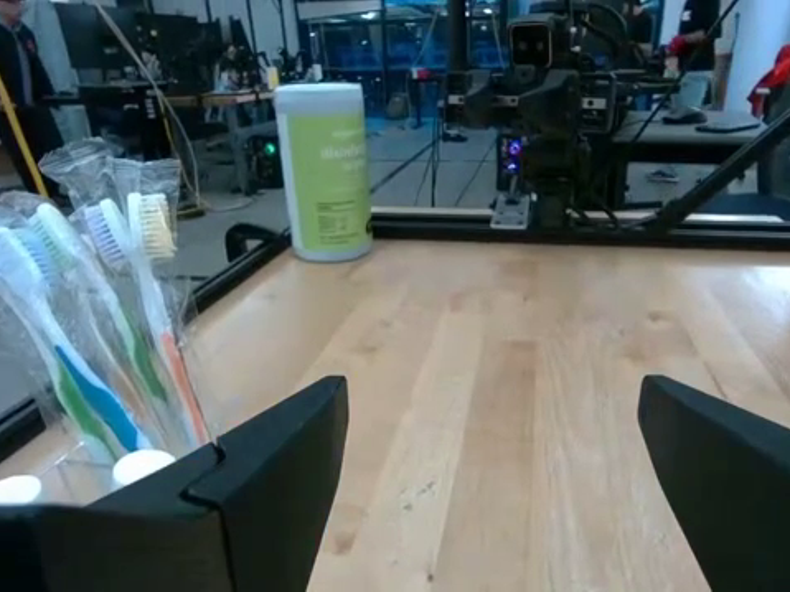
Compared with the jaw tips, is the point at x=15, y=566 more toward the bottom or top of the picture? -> Bottom
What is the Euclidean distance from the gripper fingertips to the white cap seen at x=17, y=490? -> About 18.9 centimeters
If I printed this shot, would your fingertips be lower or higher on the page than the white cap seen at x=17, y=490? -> Higher
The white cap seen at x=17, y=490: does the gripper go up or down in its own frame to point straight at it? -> Down
